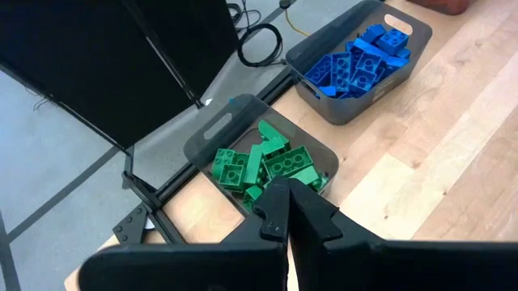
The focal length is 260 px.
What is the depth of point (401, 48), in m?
0.433
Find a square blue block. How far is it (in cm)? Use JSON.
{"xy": [376, 31], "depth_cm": 45.3}
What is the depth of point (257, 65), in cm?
167.2
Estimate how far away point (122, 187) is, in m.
1.521
